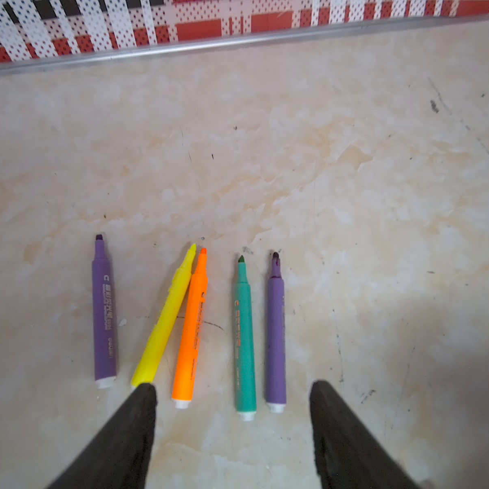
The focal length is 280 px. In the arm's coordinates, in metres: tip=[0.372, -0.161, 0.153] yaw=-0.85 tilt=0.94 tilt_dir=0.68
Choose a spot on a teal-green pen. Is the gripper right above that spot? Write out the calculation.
Teal-green pen: at (245, 343)
Going straight down, the gripper lands at: (224, 392)
Offset right in the picture: about 0.017 m
Offset up in the picture: about 0.034 m
Picture right, in the arm's axes = (cos(yaw), sin(yaw)) = (cos(-0.85), sin(-0.85)) = (0.660, -0.751)
Picture up, in the arm's axes = (-sin(yaw), cos(yaw)) = (0.751, 0.660)
Move = offset right * picture right + offset up * picture up = 0.017 * (0.660, -0.751) + 0.034 * (0.751, 0.660) = (0.037, 0.010) m
Goal = tip + move = (0.372, -0.161) + (0.037, 0.010) = (0.409, -0.151) m
Length of the move = sqrt(0.037^2 + 0.010^2) = 0.038 m
Lined up (within 0.02 m)? 0.038 >= 0.02, so no
